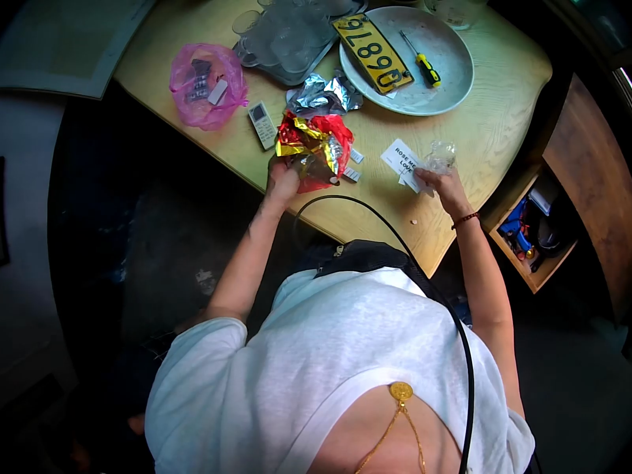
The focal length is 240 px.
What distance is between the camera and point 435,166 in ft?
1.24

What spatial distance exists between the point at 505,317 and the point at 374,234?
0.33 m

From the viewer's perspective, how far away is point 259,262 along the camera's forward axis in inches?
15.38

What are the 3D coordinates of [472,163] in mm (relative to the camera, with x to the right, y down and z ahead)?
(358, -167, 455)

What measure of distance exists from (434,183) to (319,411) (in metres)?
0.39

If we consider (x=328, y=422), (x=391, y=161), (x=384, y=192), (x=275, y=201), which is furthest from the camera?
(x=384, y=192)

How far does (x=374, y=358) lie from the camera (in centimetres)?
18.9

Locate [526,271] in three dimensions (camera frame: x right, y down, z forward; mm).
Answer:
(527, 88, 434)

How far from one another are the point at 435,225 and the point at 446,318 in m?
0.32

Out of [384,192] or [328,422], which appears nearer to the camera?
[328,422]

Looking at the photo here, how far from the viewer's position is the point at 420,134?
469mm

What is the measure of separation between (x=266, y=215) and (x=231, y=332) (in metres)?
0.20

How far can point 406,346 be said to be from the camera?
205 millimetres

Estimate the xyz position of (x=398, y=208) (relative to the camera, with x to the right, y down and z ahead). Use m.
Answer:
(0.184, -0.062, 0.516)

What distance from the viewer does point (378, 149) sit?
49.7 centimetres

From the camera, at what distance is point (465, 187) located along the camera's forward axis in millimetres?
471

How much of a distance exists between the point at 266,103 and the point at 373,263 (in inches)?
17.98

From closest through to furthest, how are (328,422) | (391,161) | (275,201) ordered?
1. (328,422)
2. (275,201)
3. (391,161)

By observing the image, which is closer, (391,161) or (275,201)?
(275,201)

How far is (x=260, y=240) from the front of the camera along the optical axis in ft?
1.25

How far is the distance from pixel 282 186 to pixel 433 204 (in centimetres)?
33.9

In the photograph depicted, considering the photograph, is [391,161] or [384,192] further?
[384,192]

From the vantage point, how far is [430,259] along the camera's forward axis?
0.52 metres
